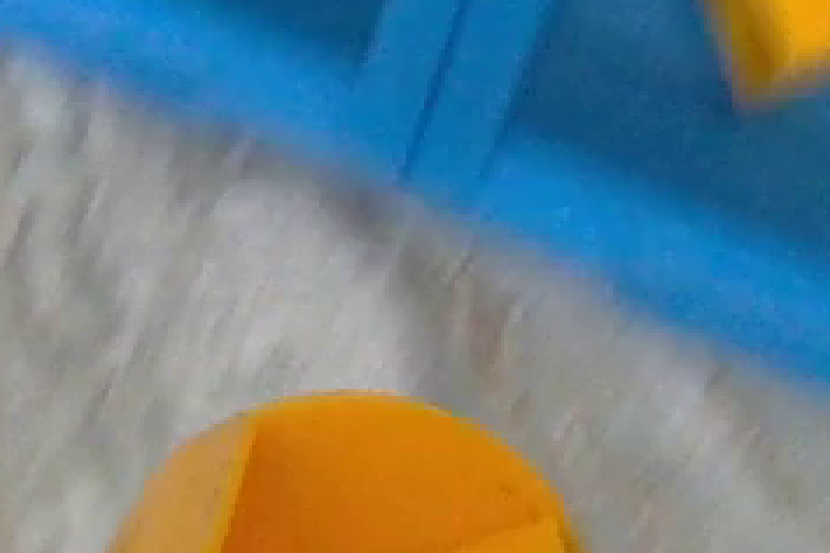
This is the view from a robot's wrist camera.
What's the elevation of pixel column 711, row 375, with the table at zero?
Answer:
0.000 m
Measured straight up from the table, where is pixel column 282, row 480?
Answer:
0.193 m
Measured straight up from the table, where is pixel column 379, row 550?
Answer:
0.190 m
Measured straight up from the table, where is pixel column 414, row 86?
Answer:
0.072 m
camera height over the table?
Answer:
0.295 m
